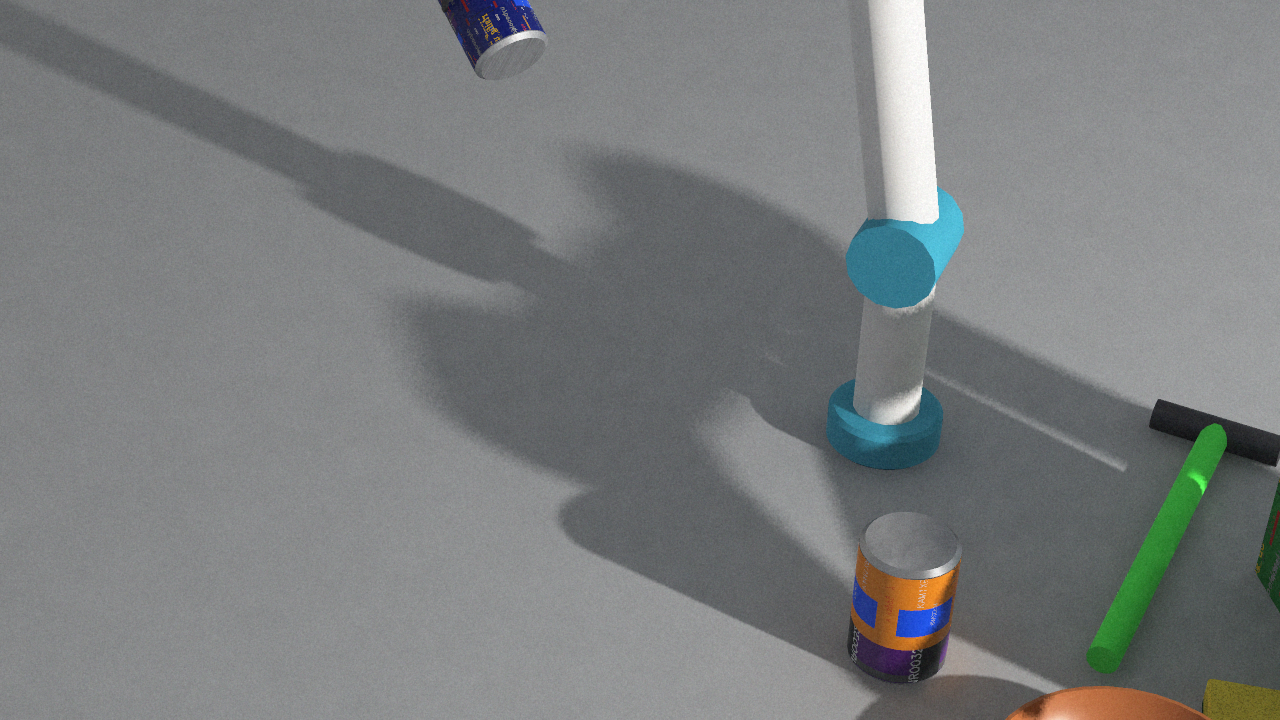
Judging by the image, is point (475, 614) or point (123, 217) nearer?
point (475, 614)

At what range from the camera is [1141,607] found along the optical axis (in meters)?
1.504

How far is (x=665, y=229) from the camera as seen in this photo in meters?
1.984

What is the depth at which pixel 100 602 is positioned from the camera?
1.509 meters

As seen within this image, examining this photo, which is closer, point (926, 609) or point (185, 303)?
point (926, 609)

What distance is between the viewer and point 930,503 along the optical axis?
1.634 metres

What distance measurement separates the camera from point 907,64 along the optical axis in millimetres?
1488

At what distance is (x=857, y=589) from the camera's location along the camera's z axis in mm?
1437

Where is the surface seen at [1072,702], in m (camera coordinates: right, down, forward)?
(0.304, 0.241, 1.391)

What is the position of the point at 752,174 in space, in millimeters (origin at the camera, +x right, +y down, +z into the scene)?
(118, -195, 2080)

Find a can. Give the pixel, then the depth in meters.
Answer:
(903, 597), 1.405 meters

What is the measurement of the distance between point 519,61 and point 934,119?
70.5 centimetres

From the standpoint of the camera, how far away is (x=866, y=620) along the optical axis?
1436 millimetres

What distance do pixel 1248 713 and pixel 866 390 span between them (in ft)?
1.362

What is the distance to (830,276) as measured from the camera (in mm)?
1919

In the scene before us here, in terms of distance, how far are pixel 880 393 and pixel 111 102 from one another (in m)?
0.994

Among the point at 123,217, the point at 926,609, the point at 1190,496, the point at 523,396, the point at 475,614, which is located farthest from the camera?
the point at 123,217

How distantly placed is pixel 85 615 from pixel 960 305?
857 mm
